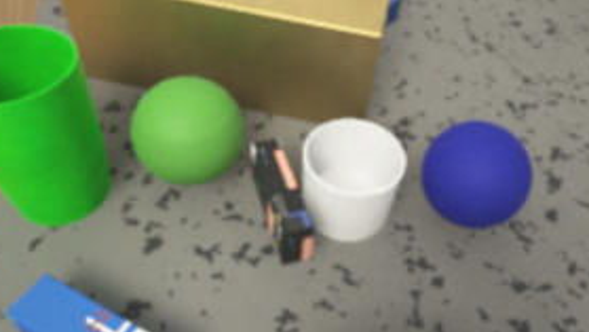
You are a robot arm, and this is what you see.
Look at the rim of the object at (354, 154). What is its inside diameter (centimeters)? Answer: 5.7 centimetres
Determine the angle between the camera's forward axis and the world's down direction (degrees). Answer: 41°
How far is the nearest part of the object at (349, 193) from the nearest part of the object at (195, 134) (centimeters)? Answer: 4.1 centimetres
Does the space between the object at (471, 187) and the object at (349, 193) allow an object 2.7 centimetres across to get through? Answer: No
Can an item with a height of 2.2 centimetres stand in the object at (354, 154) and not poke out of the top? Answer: Yes
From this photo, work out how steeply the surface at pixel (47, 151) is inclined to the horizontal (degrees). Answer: 88°
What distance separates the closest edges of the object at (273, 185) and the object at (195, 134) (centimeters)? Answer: 0.6 centimetres
